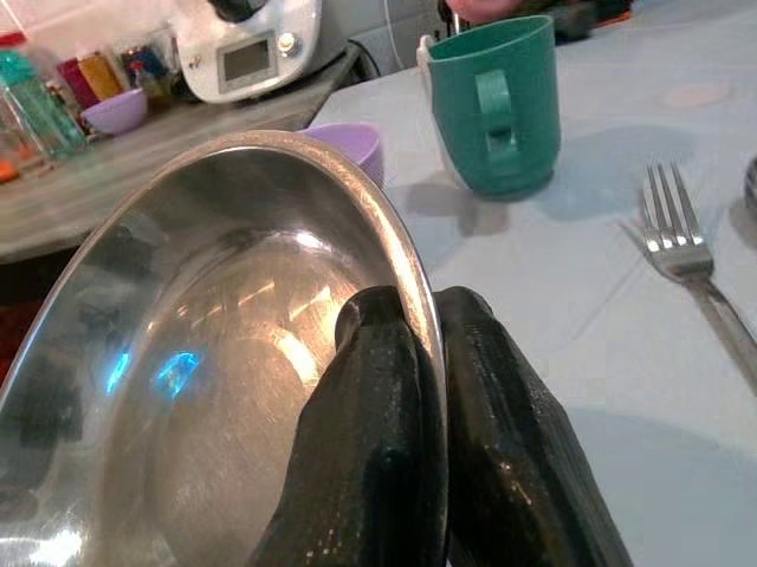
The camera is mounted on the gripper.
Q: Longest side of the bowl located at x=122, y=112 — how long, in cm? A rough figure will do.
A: approximately 12cm
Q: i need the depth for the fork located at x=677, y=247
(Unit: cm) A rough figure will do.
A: approximately 21cm
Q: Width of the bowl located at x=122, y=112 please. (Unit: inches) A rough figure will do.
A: approximately 3in
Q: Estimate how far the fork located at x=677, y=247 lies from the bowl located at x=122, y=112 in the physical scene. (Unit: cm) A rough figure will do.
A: approximately 105cm
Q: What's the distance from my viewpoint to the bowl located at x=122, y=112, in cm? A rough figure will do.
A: approximately 98cm
